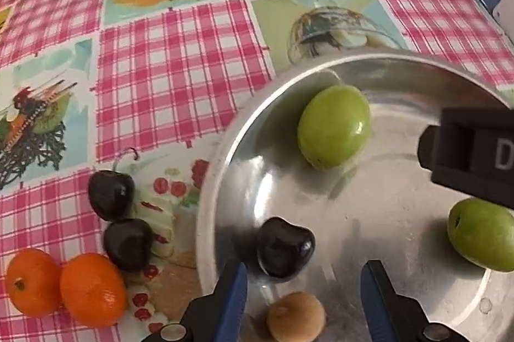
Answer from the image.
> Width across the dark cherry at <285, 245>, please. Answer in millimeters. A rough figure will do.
About 27 mm
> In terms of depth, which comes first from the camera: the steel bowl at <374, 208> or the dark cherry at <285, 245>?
The dark cherry
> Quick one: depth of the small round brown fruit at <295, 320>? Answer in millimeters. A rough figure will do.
About 144 mm
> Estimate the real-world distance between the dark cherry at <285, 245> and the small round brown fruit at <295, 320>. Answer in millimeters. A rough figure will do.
About 35 mm
